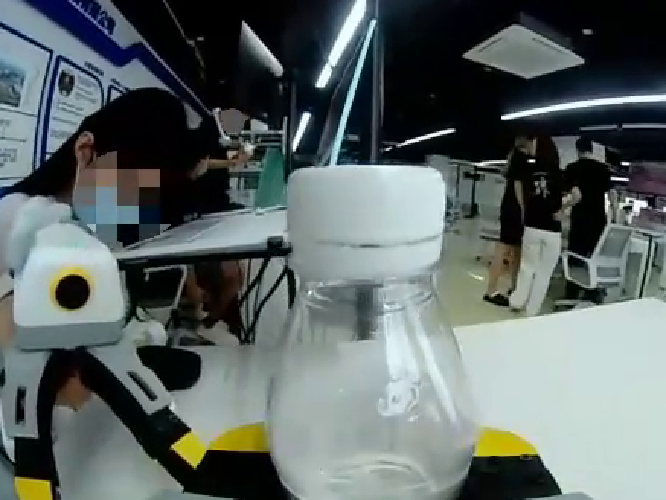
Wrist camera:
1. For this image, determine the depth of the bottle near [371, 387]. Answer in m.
About 0.056 meters.
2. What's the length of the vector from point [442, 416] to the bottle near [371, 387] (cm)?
About 1.8 centimeters.
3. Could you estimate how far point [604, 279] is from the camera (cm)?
About 193.0 centimeters.
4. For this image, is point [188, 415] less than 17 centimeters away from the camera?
No.
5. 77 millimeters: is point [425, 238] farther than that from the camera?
No.
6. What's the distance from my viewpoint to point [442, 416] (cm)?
About 5.8 centimeters.
